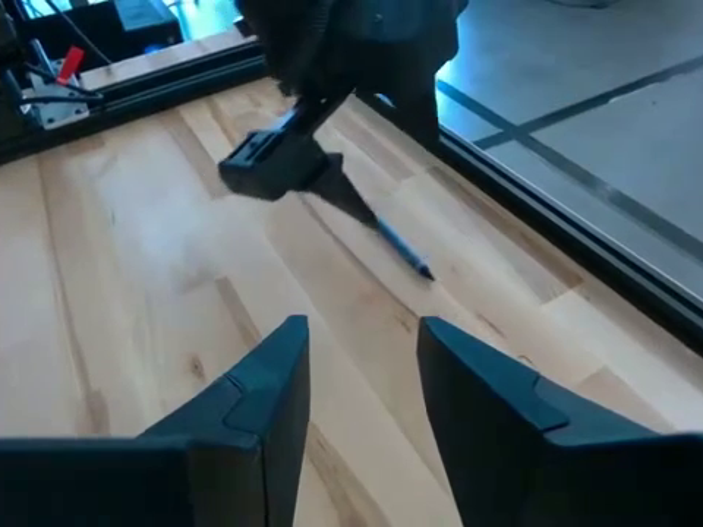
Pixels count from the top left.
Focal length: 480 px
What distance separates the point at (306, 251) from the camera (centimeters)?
Estimated at 38.3 centimeters.

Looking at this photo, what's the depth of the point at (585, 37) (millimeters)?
It's 2510 millimeters away.

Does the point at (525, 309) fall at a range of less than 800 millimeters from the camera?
yes

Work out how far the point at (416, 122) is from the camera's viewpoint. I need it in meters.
Estimated at 0.335 meters.

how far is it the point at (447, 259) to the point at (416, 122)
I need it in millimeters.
Looks like 105 millimeters.

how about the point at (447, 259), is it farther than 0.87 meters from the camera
no

